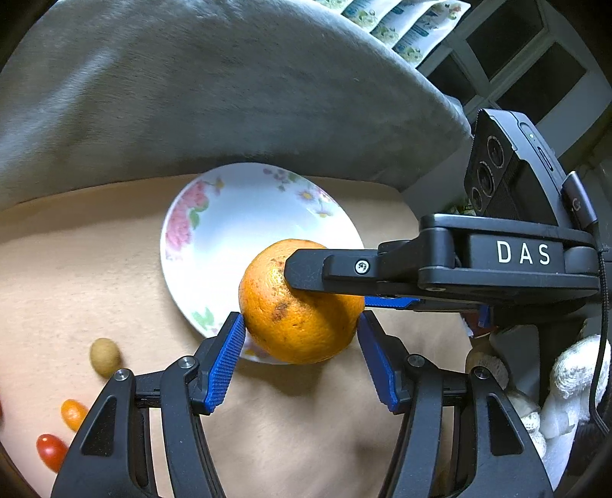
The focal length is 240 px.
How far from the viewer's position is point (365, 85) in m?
0.20

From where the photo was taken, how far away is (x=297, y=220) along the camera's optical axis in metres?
0.25

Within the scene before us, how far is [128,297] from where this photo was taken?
13.8 centimetres

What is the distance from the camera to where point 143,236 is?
16.3cm

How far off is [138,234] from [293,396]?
18.3cm

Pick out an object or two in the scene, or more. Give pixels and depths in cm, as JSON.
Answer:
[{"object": "grey blanket", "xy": [191, 88], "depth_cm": 13.9}, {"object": "white flowered plate", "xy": [214, 237], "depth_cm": 19.3}]

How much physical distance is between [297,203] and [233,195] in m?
0.07

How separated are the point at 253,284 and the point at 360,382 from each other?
15.4 centimetres

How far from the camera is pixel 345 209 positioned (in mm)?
311

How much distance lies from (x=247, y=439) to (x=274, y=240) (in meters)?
0.18

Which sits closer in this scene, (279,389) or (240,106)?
(279,389)

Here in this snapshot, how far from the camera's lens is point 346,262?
9.0cm

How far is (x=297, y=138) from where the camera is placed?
0.828ft

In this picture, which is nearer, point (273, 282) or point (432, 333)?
point (273, 282)

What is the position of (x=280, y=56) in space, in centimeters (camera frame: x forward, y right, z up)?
(14.8, -1.9, 16.8)

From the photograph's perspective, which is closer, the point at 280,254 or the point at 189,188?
the point at 280,254

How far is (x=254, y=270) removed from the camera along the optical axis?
12.2 cm

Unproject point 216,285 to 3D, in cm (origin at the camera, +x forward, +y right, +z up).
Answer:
(17.0, -6.5, -2.5)
